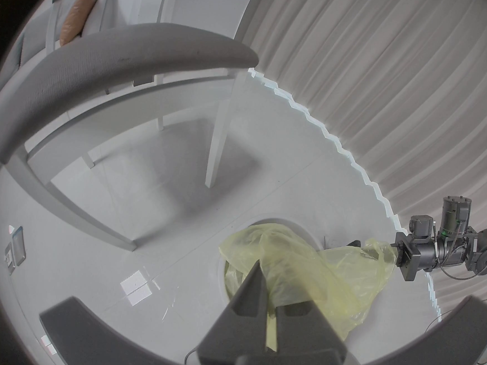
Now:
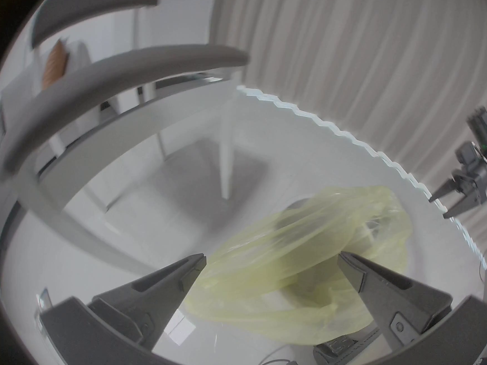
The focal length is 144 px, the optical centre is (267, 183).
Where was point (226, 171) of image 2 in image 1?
[213, 162]
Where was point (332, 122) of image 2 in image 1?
[338, 138]
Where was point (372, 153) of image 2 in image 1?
[366, 181]
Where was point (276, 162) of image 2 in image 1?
[269, 163]
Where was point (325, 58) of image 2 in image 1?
[352, 75]
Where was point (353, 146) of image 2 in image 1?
[350, 168]
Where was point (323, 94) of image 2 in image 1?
[338, 108]
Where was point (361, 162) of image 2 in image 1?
[352, 186]
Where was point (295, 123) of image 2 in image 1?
[302, 128]
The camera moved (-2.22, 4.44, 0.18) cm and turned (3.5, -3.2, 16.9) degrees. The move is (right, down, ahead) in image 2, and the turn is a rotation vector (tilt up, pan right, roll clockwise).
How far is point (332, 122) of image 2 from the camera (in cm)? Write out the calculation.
Same point in image 1: (338, 138)
Lens distortion: too large to triangulate
Depth: about 121.2 cm
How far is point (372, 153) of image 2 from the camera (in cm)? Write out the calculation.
Same point in image 1: (366, 181)
Lens distortion: too large to triangulate
Depth: about 109.0 cm
